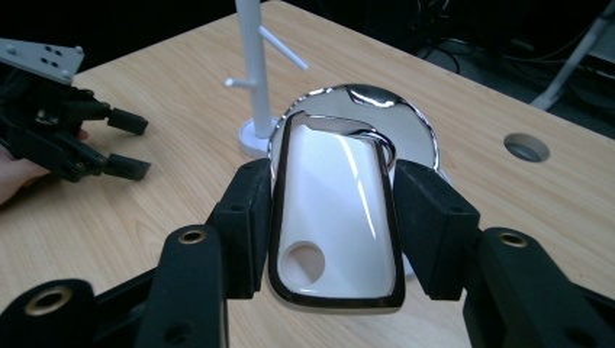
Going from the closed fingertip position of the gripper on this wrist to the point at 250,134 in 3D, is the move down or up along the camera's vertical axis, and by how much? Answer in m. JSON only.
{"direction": "up", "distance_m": 0.052}

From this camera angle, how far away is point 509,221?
30.4 centimetres

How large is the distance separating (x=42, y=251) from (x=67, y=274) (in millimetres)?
40

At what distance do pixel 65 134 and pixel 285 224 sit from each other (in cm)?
29.8

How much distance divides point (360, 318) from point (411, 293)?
0.048 meters

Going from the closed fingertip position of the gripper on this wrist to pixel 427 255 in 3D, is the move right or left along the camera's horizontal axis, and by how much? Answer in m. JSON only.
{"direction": "right", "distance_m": 0.022}

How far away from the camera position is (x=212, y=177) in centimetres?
34.3

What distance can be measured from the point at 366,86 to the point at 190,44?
409 millimetres

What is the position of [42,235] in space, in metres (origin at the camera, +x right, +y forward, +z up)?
(-0.252, 0.298, -0.059)

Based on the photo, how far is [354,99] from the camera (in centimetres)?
24.3

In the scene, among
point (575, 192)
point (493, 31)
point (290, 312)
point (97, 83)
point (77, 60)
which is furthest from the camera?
point (493, 31)

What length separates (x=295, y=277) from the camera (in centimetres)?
8.8

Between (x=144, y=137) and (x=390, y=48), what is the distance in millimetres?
398

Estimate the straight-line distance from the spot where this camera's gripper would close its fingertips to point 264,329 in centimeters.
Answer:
17.8

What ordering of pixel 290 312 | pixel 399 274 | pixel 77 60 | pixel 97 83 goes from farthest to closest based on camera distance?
pixel 97 83 → pixel 77 60 → pixel 290 312 → pixel 399 274

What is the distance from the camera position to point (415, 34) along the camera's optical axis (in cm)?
169.3

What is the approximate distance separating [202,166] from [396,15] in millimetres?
1703

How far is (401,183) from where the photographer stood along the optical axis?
97 millimetres

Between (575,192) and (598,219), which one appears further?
(575,192)

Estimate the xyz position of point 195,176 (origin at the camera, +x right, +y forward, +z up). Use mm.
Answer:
(-122, 344, -3)

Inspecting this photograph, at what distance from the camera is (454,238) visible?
74mm

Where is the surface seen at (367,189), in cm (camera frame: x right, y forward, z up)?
(1.9, 10.1, -0.5)

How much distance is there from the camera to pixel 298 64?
0.933ft

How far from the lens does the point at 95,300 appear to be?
61 millimetres

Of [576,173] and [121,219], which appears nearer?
[121,219]

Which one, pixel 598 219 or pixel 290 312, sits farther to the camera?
pixel 598 219

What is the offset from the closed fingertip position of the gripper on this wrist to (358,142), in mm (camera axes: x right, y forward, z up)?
(10, 3, 18)
